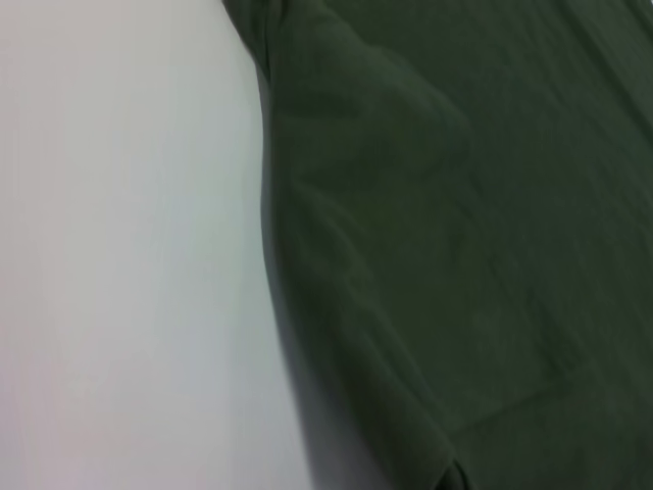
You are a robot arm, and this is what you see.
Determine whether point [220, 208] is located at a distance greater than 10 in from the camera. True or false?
False.
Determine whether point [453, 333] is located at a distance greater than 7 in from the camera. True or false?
True.
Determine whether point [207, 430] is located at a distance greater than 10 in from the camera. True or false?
False.
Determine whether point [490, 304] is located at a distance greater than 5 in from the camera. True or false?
True.
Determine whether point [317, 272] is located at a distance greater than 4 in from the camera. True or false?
True.
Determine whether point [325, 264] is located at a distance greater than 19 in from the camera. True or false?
False.
